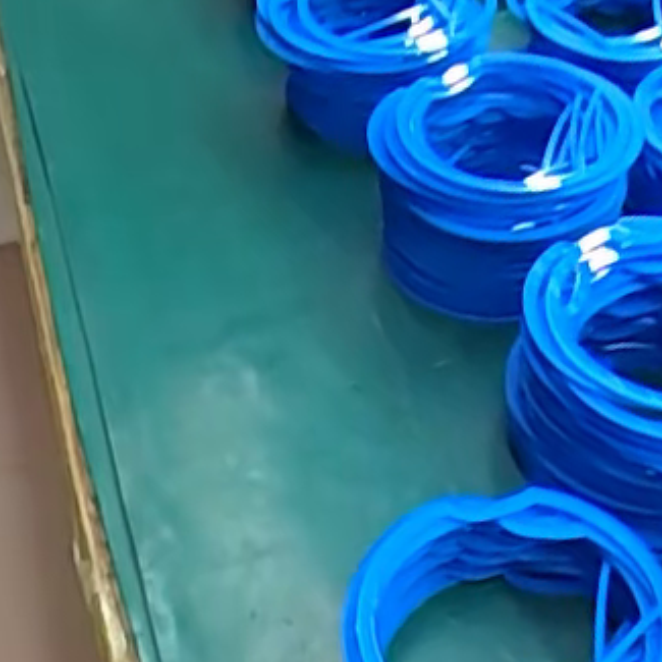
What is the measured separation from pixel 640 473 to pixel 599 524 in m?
0.027

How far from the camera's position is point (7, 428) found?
6.031ft

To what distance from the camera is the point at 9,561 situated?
1.355m

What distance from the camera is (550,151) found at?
47.8cm

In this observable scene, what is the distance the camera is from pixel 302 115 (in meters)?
0.598

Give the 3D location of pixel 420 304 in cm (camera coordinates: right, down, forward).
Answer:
(3.7, -1.1, 47.2)

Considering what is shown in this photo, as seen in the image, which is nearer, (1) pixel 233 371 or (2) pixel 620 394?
(2) pixel 620 394

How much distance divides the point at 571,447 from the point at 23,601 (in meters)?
1.100

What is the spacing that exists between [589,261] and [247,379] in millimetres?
146

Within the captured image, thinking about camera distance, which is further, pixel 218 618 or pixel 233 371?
pixel 233 371

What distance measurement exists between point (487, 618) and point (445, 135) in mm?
219

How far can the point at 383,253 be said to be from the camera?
0.496m

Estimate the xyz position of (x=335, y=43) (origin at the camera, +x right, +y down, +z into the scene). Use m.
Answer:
(0.002, -0.133, 0.537)

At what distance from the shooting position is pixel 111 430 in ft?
1.461

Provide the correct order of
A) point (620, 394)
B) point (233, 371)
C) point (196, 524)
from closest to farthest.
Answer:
point (620, 394)
point (196, 524)
point (233, 371)

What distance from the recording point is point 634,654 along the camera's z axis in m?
0.324

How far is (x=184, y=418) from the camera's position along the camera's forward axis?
449mm

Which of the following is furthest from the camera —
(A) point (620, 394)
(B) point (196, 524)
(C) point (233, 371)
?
(C) point (233, 371)

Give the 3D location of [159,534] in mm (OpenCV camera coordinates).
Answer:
(-59, 71, 399)

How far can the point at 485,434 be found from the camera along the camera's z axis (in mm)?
418

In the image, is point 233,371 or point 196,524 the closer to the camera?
point 196,524

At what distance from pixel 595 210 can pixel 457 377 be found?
0.285ft

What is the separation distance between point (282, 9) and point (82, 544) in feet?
0.975
